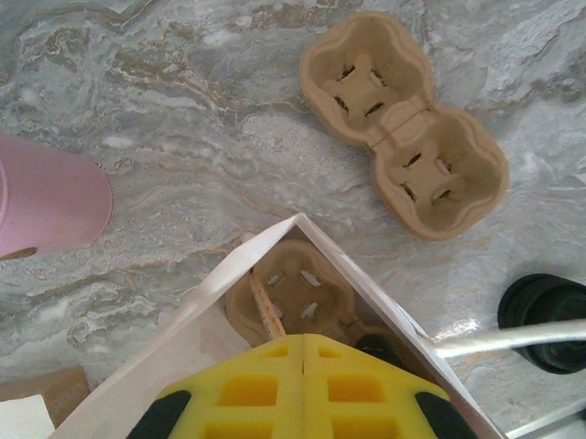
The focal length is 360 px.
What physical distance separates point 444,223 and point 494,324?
13.9 cm

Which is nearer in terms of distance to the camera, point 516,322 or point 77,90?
point 516,322

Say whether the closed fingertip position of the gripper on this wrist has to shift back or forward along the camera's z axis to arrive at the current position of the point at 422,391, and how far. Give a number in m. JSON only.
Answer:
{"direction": "back", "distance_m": 0.031}

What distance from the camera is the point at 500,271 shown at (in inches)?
14.60

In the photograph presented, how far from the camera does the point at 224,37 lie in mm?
382

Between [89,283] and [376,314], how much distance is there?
0.304m

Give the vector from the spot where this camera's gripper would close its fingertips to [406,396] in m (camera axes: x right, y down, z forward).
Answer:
(0.017, -0.005, -0.032)

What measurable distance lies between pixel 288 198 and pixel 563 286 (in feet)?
0.906

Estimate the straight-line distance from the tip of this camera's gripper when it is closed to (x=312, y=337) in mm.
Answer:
10

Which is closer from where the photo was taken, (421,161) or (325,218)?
(421,161)

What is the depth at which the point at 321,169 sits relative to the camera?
0.378 m

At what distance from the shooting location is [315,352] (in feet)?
0.256

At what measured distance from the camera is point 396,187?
314 millimetres

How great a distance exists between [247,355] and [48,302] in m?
0.408

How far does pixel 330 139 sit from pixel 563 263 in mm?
274

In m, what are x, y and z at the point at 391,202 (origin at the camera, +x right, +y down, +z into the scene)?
(0.081, -0.015, 0.312)

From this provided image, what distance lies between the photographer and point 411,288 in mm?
374

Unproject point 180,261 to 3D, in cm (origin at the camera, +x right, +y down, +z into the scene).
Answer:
(-12.4, 4.4, 38.2)

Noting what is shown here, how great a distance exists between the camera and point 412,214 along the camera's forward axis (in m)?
0.313

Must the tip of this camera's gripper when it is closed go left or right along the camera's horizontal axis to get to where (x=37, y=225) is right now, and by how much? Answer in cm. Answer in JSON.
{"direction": "left", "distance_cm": 21.0}

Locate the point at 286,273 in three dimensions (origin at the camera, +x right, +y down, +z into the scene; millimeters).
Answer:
(-12, 54, 370)

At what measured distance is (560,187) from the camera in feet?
1.212

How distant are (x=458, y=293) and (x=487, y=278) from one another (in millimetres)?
34

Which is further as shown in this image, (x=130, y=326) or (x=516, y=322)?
(x=130, y=326)

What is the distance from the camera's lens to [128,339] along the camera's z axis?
0.383m
